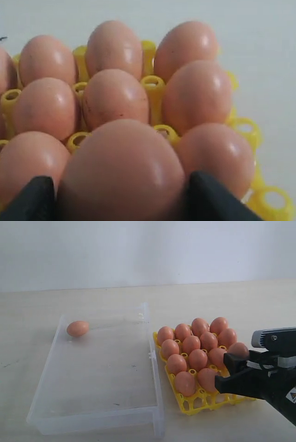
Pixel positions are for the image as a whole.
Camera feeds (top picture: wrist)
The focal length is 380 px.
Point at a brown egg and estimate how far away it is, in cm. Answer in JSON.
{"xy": [121, 205], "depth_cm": 10.2}
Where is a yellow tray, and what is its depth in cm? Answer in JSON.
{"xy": [271, 206], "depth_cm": 19.4}
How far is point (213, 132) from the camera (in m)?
0.197
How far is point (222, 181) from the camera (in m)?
0.189
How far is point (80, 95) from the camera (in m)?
0.245
